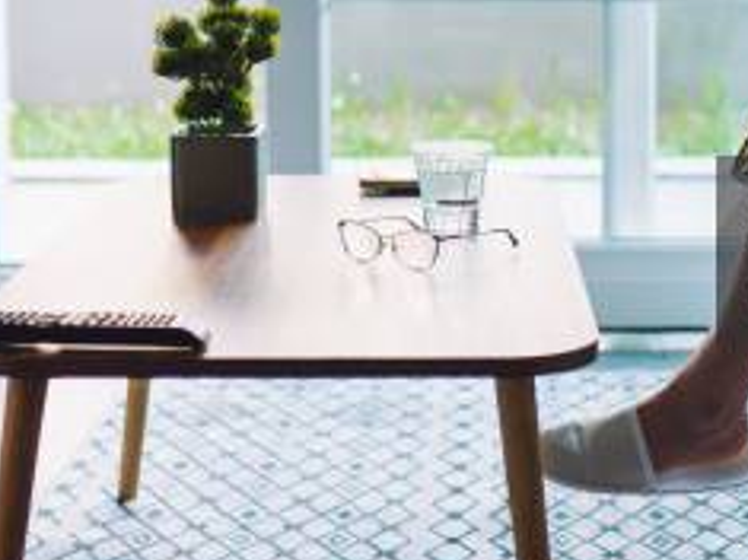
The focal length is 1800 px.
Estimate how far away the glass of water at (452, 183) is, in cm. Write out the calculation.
Edges: (452, 140), (452, 237)
Physical size ≈ 11.5 cm
Apparent size = 237 - 140 = 97 px
Distance = focal length * physical size / apparent size = 1800 * 11.5 / 97 = 213.4 cm
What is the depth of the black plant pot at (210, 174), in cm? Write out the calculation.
Edges: (215, 130), (215, 230)
Physical size ≈ 12.3 cm
Apparent size = 230 - 130 = 100 px
Distance = focal length * physical size / apparent size = 1800 * 12.3 / 100 = 221.4 cm
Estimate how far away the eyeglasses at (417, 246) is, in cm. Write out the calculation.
Edges: (336, 225), (521, 245)
Physical size ≈ 22.1 cm
Apparent size = sqrt((521 - 336)^2 + (245 - 225)^2) = 186 px
Distance = focal length * physical size / apparent size = 1800 * 22.1 / 186 = 213.9 cm
